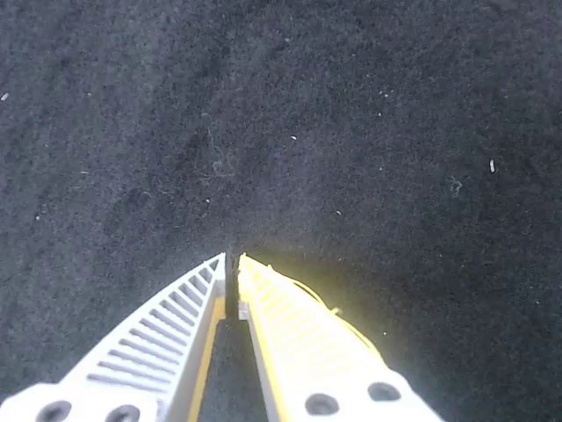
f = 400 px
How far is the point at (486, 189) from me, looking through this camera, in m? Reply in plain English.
The point at (486, 189) sits about 0.134 m away.
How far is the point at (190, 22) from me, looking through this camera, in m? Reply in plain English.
The point at (190, 22) sits about 0.140 m away.
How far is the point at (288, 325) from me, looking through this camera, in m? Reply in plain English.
The point at (288, 325) sits about 0.094 m away.
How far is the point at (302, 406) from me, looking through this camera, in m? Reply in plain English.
The point at (302, 406) sits about 0.070 m away.
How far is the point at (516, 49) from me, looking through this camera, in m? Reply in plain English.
The point at (516, 49) sits about 0.137 m away.
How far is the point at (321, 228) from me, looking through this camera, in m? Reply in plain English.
The point at (321, 228) sits about 0.134 m away.
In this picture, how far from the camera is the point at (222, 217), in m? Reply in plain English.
Roughly 0.135 m.
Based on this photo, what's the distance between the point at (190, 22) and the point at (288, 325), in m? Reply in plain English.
About 0.108 m apart.
